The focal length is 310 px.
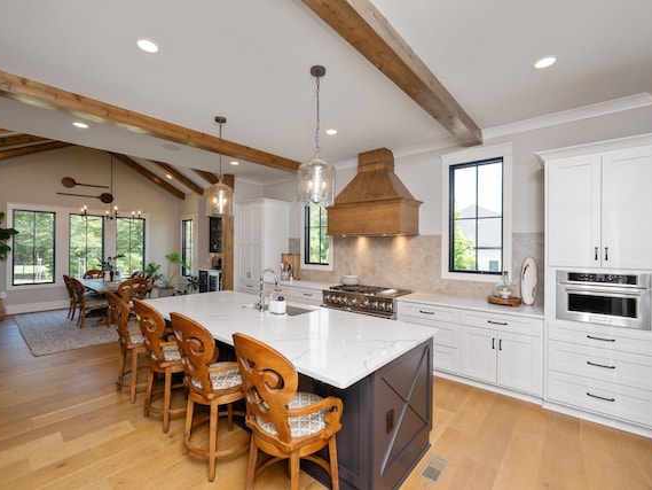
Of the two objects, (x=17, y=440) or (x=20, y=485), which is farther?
(x=17, y=440)

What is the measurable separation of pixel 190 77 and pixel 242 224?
359cm

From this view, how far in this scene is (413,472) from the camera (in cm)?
202

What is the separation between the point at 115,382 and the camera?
3.21 m

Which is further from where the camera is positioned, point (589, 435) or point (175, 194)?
point (175, 194)

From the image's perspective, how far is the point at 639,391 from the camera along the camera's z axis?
2.44m

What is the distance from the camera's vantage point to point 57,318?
6003 millimetres

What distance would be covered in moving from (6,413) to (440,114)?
461 cm

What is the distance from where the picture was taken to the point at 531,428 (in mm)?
2535

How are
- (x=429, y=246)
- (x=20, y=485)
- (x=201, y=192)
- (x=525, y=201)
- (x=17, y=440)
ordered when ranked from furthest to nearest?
(x=201, y=192), (x=429, y=246), (x=525, y=201), (x=17, y=440), (x=20, y=485)

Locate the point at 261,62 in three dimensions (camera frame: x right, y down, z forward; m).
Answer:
(-0.48, -1.36, 2.29)

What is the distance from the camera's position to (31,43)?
2081mm

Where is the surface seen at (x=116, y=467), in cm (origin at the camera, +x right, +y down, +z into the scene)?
(-137, 145, 198)

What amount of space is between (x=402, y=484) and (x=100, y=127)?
4605mm

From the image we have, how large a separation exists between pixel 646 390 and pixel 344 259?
11.4 feet

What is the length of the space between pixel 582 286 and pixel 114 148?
584 cm

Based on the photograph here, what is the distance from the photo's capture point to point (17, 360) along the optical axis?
377 centimetres

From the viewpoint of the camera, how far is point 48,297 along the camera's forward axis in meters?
6.85

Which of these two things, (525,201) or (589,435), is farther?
(525,201)

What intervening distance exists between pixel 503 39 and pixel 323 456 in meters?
2.89

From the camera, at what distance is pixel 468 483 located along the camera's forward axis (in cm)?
193

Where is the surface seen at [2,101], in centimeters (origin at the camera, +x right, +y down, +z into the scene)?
(-313, -139, 291)

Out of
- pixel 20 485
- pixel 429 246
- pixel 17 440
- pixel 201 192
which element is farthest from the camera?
pixel 201 192
